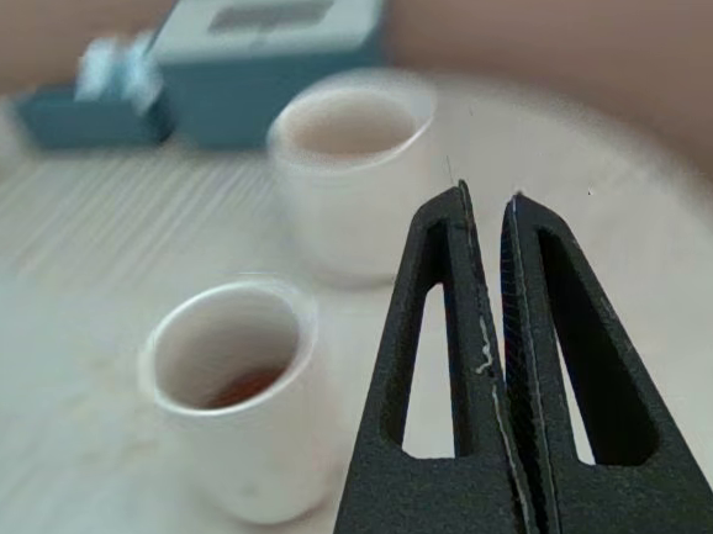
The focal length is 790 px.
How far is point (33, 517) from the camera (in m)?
0.40
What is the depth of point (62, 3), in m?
0.70
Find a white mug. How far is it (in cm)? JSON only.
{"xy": [350, 137], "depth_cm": 51.4}
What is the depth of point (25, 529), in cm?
39.7
